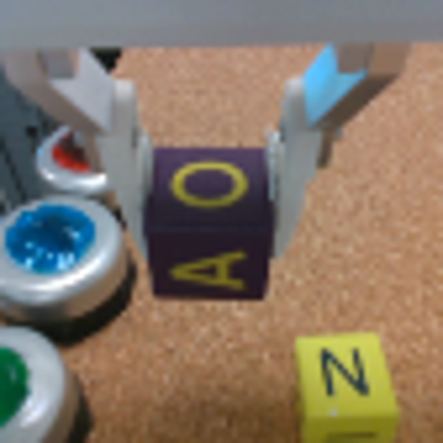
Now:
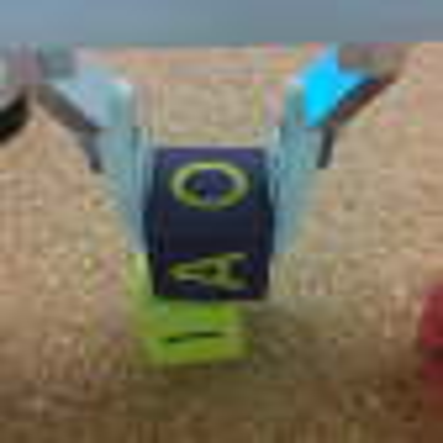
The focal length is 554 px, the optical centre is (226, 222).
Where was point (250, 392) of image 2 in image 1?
out of view
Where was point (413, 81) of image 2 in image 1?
out of view
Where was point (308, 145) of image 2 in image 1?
moved
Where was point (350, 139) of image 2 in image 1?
out of view
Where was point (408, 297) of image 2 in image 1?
out of view
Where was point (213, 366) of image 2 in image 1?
out of view
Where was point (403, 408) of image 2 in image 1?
out of view
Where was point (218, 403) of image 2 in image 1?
out of view
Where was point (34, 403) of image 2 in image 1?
out of view
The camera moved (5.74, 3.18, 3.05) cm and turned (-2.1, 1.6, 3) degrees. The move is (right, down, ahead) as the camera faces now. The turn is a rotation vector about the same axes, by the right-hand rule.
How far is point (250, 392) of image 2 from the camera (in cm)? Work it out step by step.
Match in image 1: out of view, so can't triangulate
Estimated depth ~ 19.4 cm
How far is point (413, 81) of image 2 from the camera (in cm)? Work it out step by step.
Match in image 1: out of view, so can't triangulate
Estimated depth ~ 31.4 cm
